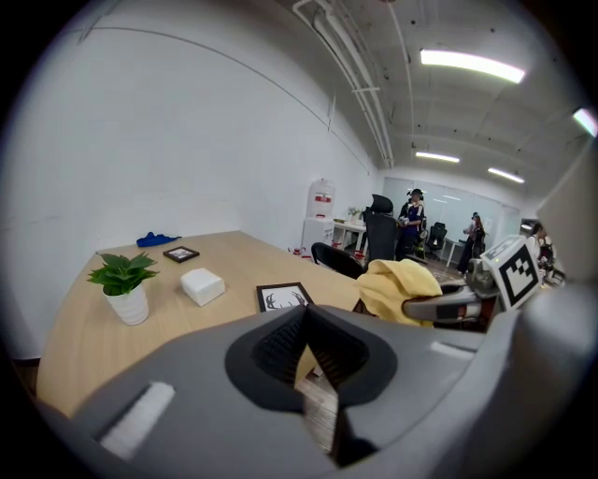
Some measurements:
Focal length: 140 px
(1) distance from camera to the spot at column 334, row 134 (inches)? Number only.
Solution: 71.2
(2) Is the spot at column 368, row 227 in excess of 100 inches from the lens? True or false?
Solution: false
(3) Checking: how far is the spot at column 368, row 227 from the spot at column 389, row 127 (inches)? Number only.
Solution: 120.9
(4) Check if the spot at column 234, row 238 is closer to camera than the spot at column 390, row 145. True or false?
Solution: true
